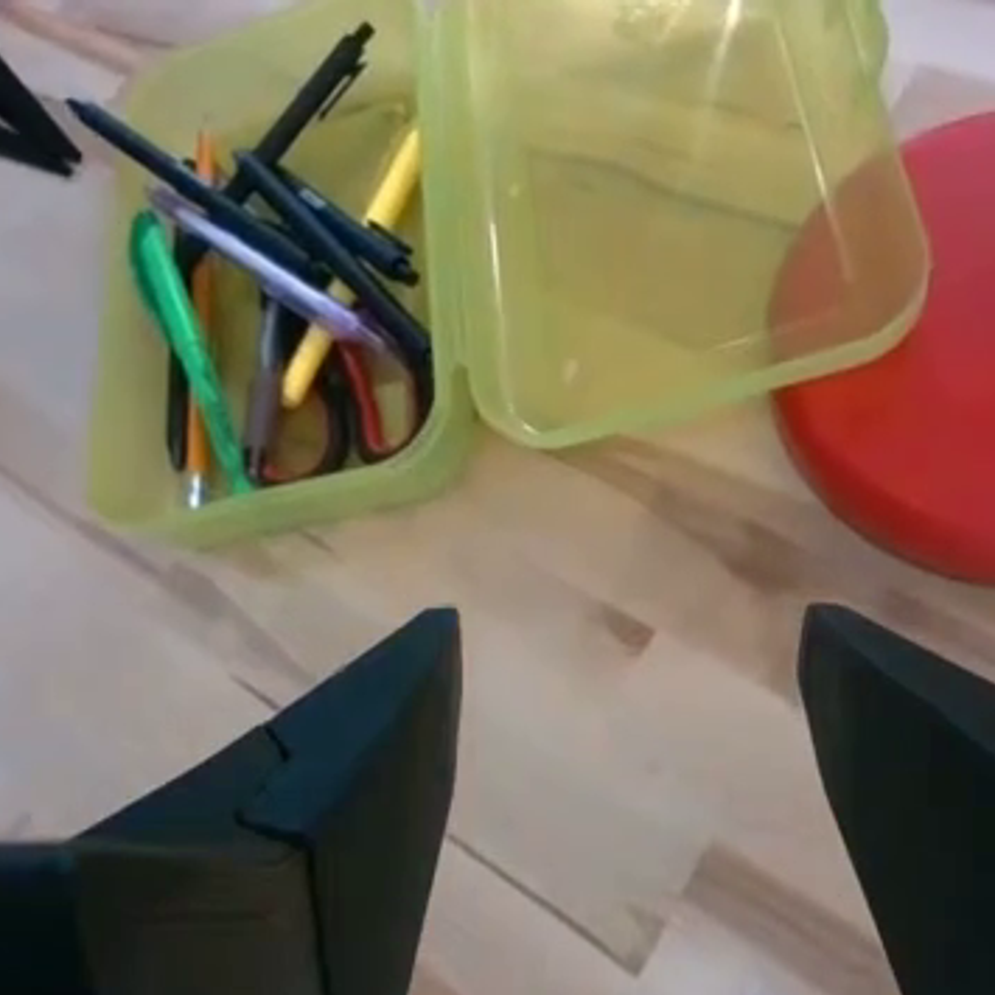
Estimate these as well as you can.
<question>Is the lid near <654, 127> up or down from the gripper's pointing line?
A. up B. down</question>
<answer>A</answer>
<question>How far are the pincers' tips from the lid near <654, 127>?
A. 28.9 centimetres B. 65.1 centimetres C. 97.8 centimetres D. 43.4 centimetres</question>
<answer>A</answer>
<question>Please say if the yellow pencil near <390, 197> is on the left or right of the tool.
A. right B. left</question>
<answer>B</answer>
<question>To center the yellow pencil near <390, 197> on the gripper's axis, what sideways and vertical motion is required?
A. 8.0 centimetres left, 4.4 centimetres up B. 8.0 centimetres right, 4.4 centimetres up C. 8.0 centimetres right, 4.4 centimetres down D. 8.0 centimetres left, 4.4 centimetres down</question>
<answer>A</answer>
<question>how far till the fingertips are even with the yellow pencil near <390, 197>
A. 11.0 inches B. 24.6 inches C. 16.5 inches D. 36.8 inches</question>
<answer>A</answer>
